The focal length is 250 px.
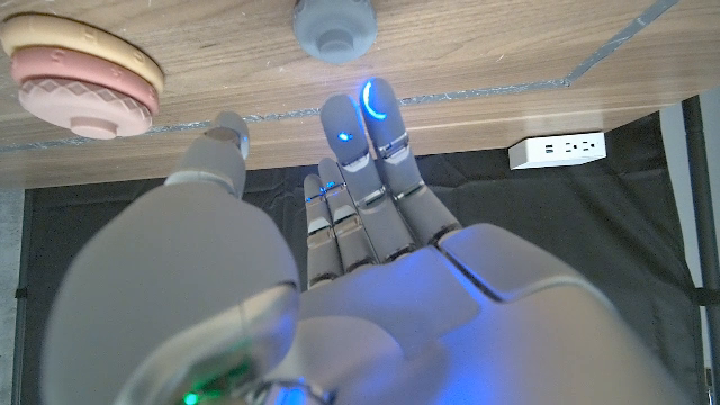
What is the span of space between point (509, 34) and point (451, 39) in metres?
0.05

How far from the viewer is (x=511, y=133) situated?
0.45m

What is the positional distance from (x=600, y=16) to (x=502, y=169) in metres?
0.38

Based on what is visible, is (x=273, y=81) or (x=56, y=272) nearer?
(x=273, y=81)

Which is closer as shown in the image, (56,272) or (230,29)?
(230,29)

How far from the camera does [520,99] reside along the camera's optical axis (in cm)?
32.6

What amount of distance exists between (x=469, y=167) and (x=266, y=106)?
17.31 inches

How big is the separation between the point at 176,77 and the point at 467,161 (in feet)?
1.73

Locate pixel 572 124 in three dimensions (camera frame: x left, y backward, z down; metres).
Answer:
(-0.364, -0.421, -0.129)

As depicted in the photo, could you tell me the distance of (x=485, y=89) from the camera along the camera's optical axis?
0.30m

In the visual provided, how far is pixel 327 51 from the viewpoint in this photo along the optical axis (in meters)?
0.18

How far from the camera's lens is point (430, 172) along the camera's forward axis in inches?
22.21

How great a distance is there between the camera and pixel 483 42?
0.22 m

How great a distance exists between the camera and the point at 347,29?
0.563ft

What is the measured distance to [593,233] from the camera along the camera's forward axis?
499 mm

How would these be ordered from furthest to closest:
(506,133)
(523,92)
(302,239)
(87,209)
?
(87,209) > (302,239) > (506,133) > (523,92)

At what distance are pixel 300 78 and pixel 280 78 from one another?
0.066 feet

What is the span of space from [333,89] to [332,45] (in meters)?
0.11

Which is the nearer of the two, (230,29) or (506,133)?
(230,29)

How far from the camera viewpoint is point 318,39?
7.04 inches

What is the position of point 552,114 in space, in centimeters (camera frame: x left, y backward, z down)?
(-29.9, -38.0, -13.0)

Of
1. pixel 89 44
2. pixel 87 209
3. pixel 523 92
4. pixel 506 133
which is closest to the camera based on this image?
pixel 89 44

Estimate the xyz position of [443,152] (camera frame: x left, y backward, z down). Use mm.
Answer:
(-196, -552, -113)
